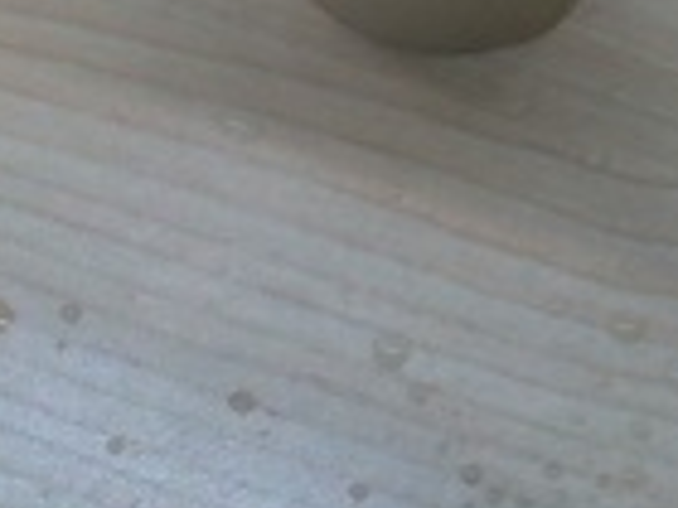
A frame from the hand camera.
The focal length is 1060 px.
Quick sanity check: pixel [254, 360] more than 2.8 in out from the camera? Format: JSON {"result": true}
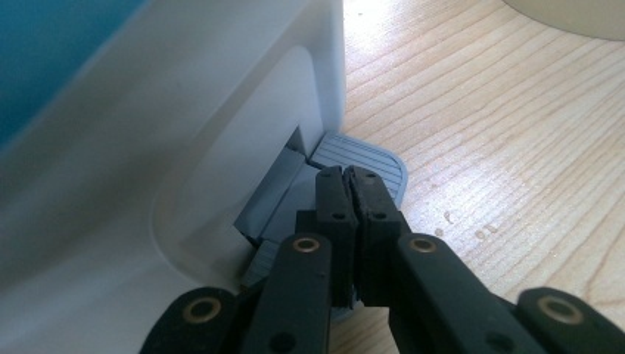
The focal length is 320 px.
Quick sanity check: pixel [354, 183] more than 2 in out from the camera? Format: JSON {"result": true}
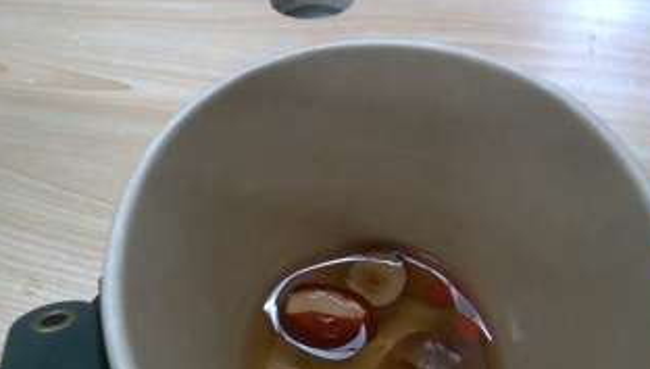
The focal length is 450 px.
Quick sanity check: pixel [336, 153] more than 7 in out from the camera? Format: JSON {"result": false}
